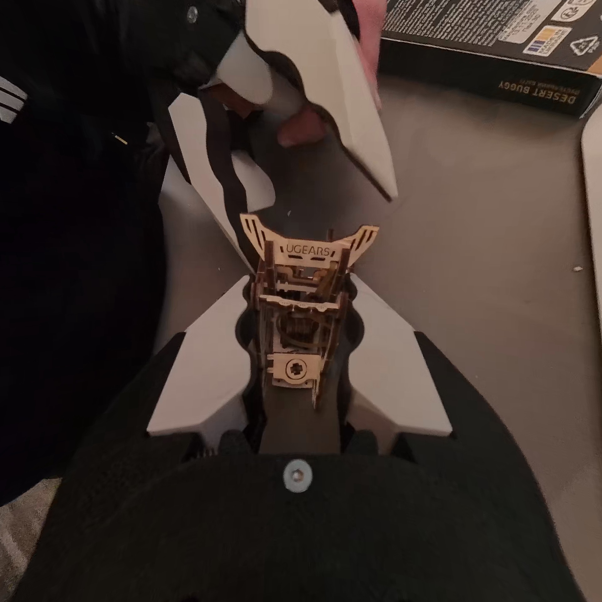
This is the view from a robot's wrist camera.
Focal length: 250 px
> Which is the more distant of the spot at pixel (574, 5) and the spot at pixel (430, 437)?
the spot at pixel (574, 5)
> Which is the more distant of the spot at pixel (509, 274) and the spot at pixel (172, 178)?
the spot at pixel (172, 178)
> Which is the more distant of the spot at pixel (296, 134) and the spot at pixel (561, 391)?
the spot at pixel (296, 134)
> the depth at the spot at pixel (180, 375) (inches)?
2.9 inches
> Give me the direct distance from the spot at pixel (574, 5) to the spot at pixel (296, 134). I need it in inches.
5.7 inches
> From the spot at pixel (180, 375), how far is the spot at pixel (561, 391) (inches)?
6.2 inches
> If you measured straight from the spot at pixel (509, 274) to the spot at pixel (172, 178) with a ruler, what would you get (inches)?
14.5 inches
